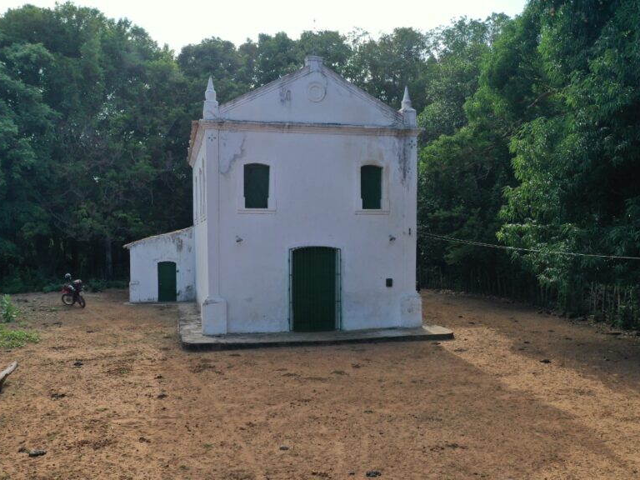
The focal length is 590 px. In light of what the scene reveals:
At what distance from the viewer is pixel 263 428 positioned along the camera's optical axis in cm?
745

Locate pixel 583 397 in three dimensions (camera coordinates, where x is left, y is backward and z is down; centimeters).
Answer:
(-397, -876, 237)

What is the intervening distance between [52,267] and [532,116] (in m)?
22.6

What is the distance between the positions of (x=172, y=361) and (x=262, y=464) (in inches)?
223

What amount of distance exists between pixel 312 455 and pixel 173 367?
16.9 feet

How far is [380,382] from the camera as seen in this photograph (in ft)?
31.9

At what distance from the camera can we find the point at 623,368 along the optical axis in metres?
10.6

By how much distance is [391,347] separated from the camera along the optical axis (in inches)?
506

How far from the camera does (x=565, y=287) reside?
11.9 meters

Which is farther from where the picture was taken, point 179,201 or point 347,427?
point 179,201

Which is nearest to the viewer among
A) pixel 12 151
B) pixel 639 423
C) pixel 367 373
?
pixel 639 423

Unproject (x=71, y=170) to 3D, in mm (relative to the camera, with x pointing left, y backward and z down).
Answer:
(11061, -26482, -3096)

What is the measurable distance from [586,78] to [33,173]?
23277 mm

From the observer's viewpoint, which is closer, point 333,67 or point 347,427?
point 347,427

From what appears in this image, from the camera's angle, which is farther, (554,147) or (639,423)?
(554,147)

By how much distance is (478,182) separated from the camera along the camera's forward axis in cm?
2282

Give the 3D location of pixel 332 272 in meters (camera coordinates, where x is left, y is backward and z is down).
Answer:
(-0.30, -14.20, 0.78)

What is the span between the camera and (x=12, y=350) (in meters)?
12.5

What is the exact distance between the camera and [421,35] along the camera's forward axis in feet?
112

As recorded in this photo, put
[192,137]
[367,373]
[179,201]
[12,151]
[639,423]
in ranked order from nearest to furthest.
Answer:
[639,423]
[367,373]
[192,137]
[12,151]
[179,201]

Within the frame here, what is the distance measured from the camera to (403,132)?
47.3ft

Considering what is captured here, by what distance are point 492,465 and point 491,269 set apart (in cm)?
1769

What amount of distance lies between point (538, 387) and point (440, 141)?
1413 centimetres
